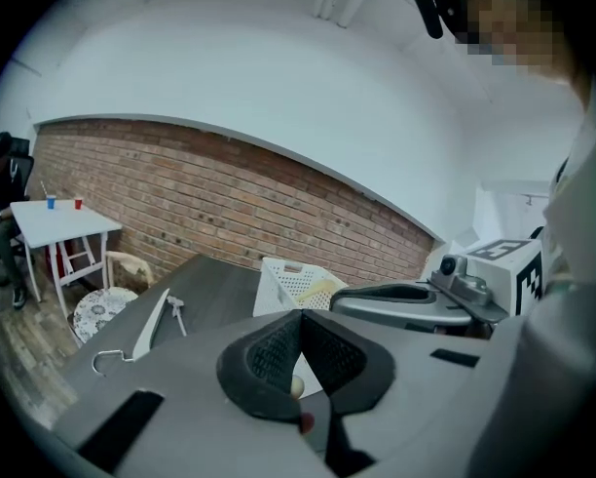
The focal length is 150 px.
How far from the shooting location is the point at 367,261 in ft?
3.357

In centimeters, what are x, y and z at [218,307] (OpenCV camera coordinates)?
(-27.1, 23.5, 44.2)

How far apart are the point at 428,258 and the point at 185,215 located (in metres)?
2.049

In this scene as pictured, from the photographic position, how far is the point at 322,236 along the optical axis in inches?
35.87

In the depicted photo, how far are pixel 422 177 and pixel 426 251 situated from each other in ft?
2.467

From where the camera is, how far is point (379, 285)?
139 millimetres

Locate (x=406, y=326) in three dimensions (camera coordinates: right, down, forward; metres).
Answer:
(0.073, 0.059, 0.077)

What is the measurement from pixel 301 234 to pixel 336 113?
0.729 meters

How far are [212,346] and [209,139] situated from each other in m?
0.982

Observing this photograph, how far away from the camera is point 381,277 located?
42.67 inches

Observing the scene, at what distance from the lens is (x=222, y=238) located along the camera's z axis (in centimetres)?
78.7

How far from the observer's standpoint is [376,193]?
0.789 meters

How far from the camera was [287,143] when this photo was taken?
0.643 meters

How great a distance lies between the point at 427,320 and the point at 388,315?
0.028 meters

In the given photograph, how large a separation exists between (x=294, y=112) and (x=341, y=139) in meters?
0.283

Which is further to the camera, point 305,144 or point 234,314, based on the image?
point 305,144

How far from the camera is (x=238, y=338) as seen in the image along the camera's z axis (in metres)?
0.061

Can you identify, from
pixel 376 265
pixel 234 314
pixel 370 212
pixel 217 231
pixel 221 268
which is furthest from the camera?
pixel 376 265

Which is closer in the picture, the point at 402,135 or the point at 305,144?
the point at 305,144

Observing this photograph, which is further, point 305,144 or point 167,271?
point 167,271

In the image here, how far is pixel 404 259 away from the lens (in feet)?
3.658

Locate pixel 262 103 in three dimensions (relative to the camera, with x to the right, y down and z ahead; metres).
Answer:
(-0.181, -0.678, 0.573)

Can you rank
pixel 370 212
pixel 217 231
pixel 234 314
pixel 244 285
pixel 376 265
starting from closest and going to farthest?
1. pixel 234 314
2. pixel 244 285
3. pixel 217 231
4. pixel 370 212
5. pixel 376 265
